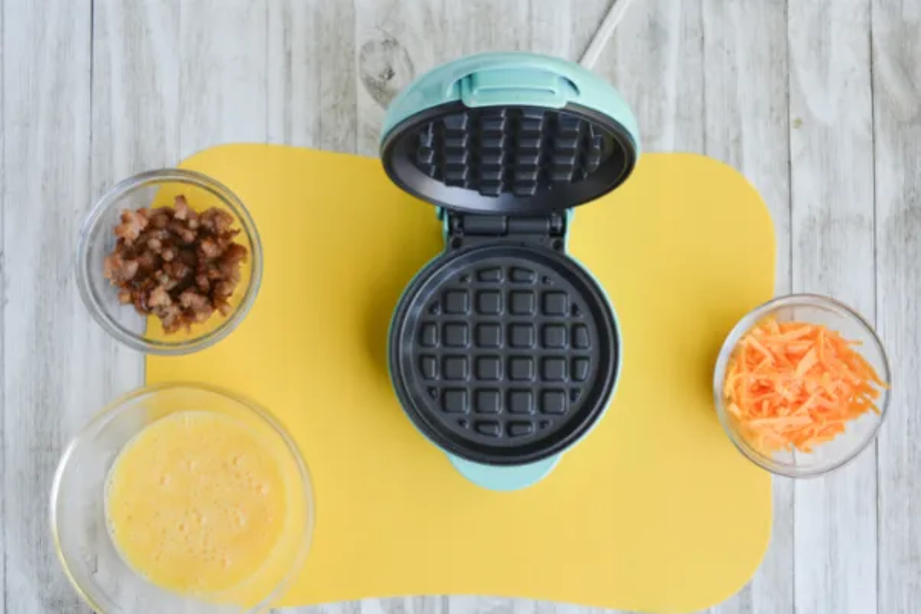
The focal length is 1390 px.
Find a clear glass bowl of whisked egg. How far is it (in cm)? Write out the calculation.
Location: (152, 519)
Edges: (51, 504), (311, 510)
Size in pixels = sqrt((311 - 51)^2 + (510 - 504)^2) = 260 px
True size: about 13.2 cm
Depth = focal length * true size / size in pixels = 1390 * 13.2 / 260 = 70.6 cm
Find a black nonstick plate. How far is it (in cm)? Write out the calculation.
Location: (504, 351)
Edges: (390, 345), (617, 360)
Size in pixels = sqrt((617 - 390)^2 + (360 - 345)^2) = 227 px
True size: about 11.3 cm
Depth = focal length * true size / size in pixels = 1390 * 11.3 / 227 = 69.2 cm
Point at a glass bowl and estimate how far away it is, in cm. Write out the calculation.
Location: (106, 241)
Edges: (144, 351), (179, 169)
Size in pixels = sqrt((179 - 144)^2 + (351 - 169)^2) = 185 px
True size: about 9.3 cm
Depth = focal length * true size / size in pixels = 1390 * 9.3 / 185 = 69.9 cm
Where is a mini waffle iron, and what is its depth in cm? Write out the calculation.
Location: (507, 259)
Edges: (501, 489), (510, 54)
Size in pixels = sqrt((510 - 501)^2 + (489 - 54)^2) = 435 px
True size: about 21.4 cm
Depth = focal length * true size / size in pixels = 1390 * 21.4 / 435 = 68.4 cm
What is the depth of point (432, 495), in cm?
71.7
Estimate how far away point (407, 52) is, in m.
0.72
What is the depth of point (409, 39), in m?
0.72
